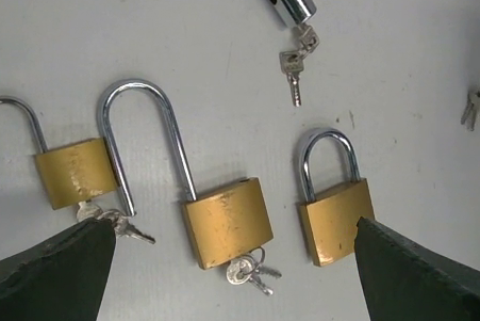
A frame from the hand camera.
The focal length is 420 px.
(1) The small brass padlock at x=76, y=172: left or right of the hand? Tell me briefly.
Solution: Left for the small brass padlock at x=76, y=172.
